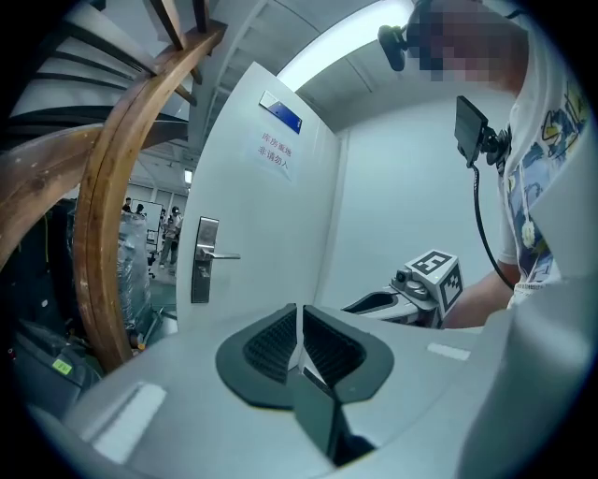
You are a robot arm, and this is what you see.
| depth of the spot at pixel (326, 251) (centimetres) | 96 |
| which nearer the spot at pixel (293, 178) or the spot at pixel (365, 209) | spot at pixel (293, 178) |
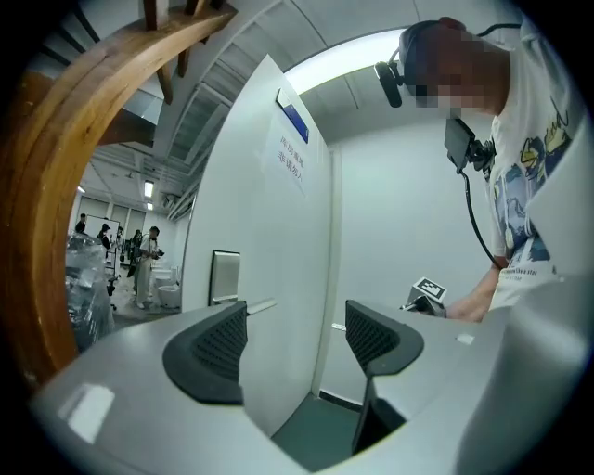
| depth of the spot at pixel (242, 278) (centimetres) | 32 |
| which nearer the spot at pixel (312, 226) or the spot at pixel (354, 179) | spot at pixel (312, 226) |
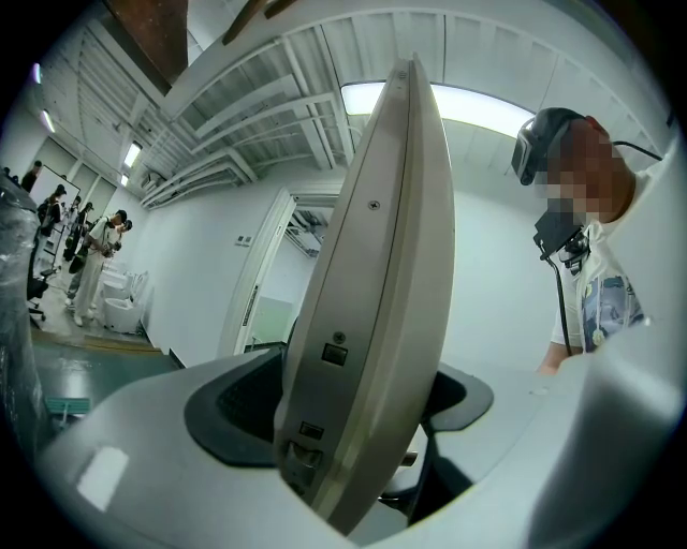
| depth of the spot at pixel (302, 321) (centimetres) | 9 |
